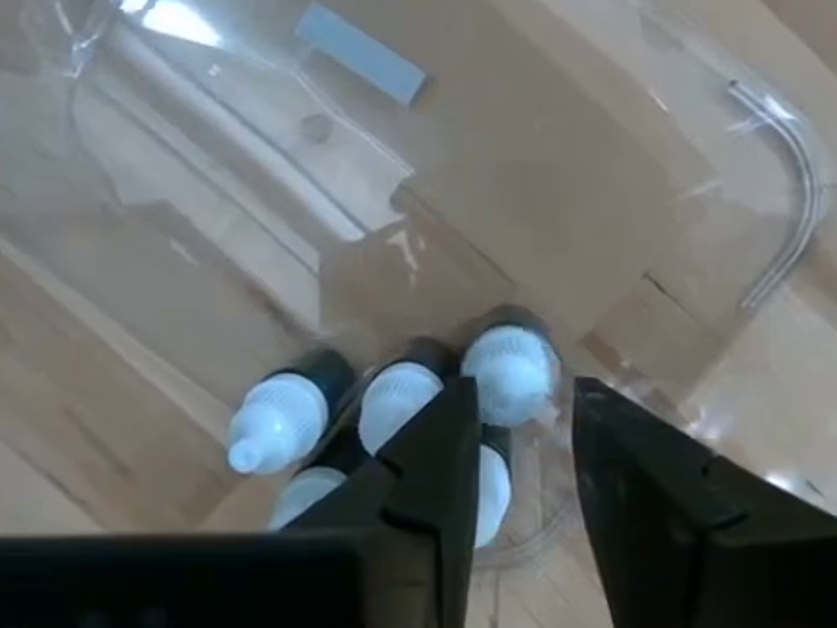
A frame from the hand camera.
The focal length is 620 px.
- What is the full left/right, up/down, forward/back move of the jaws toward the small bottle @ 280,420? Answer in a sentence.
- Getting the fingertips onto the small bottle @ 280,420 requires moving 5.0 cm to the left, 1.3 cm down and 1.5 cm forward.
